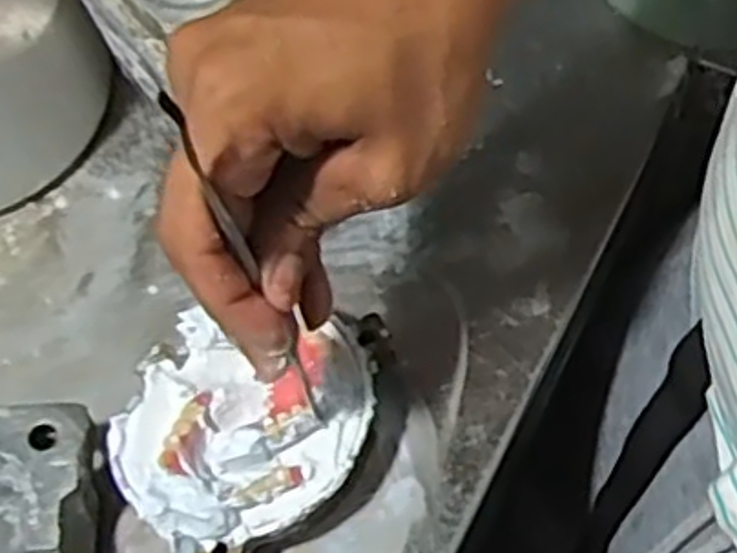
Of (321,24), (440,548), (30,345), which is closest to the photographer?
(321,24)

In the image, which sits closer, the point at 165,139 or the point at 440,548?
the point at 440,548

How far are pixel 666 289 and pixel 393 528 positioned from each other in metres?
0.175

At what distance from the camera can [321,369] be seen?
0.422 m

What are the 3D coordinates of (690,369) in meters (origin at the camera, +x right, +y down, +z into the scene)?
(0.130, 0.037, 0.412)

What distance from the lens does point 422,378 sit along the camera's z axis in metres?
0.447

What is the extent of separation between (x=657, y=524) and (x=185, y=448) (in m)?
0.200

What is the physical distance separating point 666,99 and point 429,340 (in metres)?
0.168

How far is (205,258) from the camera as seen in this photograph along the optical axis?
0.319 m

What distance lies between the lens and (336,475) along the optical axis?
0.401m

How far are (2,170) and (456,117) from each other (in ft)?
0.820

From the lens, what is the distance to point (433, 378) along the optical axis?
0.447m

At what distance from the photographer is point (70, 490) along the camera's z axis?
404 millimetres

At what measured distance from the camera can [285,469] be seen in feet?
1.342

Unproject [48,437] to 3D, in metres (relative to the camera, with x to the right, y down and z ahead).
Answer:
(-0.122, 0.063, 0.417)

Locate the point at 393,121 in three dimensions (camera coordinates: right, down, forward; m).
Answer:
(0.008, -0.044, 0.316)

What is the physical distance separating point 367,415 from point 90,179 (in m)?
0.191

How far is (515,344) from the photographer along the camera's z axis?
1.477ft

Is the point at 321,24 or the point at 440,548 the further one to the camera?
the point at 440,548

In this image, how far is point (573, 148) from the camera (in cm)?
49.6

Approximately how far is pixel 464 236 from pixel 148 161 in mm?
154

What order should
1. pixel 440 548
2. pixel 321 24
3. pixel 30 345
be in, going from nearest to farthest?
pixel 321 24 → pixel 440 548 → pixel 30 345

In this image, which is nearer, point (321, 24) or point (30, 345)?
point (321, 24)
